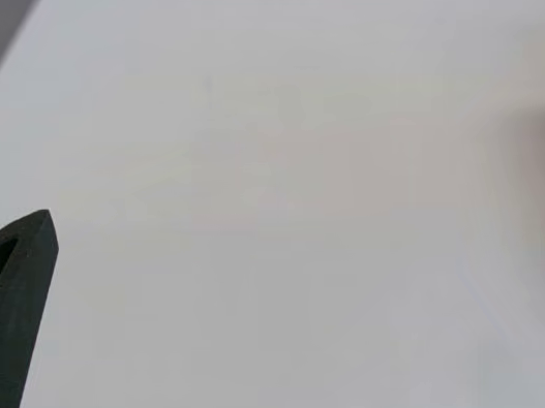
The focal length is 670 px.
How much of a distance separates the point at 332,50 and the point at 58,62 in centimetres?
22.2

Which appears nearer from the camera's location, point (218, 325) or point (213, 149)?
point (218, 325)

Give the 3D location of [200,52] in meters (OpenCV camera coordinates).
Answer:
(-0.059, -0.122, 0.553)

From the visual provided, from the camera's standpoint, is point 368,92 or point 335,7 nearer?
point 368,92

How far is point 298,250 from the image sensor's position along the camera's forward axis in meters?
0.387

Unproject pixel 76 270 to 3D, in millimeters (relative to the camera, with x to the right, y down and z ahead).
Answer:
(-113, 38, 381)

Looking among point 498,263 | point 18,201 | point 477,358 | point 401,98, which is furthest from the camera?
point 401,98

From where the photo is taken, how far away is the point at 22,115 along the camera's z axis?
49.5 cm

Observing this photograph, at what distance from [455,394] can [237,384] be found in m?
0.105

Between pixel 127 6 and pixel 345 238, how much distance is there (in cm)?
34.3

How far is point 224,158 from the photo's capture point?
0.452 meters

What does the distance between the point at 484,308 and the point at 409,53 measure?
0.259 metres

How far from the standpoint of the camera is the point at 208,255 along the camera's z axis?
0.387m

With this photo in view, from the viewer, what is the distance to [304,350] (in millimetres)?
335

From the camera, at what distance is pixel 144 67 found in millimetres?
539

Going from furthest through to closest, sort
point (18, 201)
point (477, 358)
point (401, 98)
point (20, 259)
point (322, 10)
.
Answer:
point (322, 10), point (401, 98), point (18, 201), point (477, 358), point (20, 259)

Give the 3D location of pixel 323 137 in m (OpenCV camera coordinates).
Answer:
(0.035, -0.045, 0.464)

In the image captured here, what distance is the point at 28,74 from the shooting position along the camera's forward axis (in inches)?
21.10

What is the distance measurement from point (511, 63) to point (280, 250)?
26.4cm

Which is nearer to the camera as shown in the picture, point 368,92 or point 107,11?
point 368,92

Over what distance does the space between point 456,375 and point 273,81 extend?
0.280 metres

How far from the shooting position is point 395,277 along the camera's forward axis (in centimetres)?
37.0

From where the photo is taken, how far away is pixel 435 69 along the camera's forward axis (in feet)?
1.720
